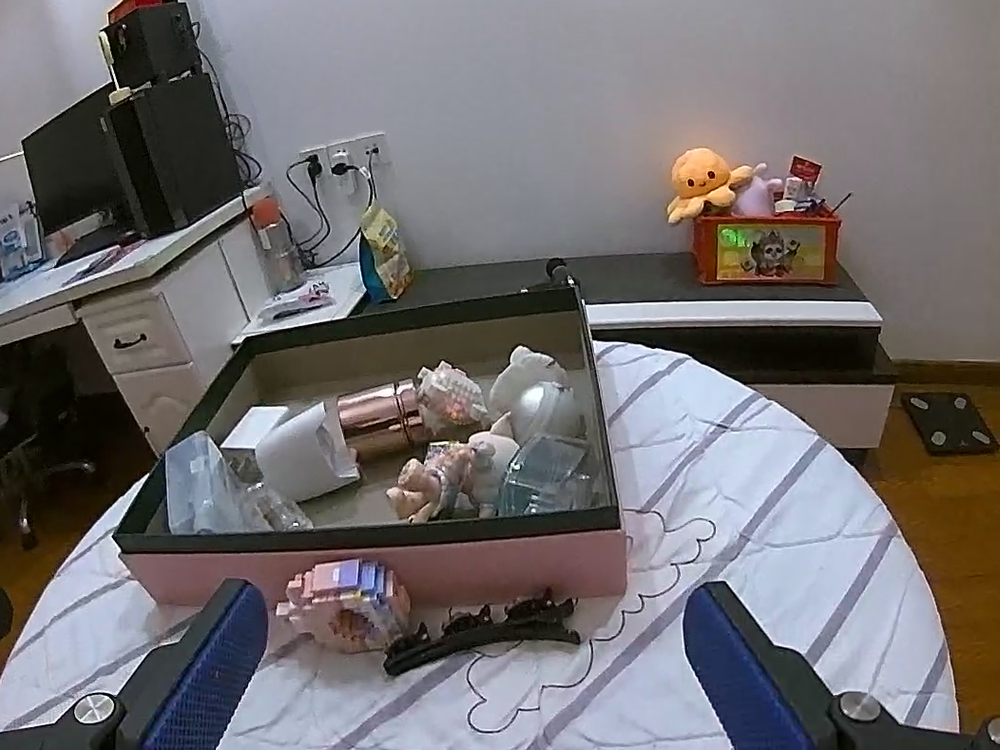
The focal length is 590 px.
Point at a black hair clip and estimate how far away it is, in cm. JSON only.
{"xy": [485, 633], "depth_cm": 26.4}
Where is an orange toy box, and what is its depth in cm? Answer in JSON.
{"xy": [766, 248], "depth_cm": 109.3}
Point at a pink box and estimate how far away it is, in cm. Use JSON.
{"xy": [391, 554], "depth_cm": 26.6}
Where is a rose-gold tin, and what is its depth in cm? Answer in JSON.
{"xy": [386, 411], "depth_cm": 36.4}
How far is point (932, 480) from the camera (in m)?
1.083
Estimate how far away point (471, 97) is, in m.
1.228
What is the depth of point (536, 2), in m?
1.053
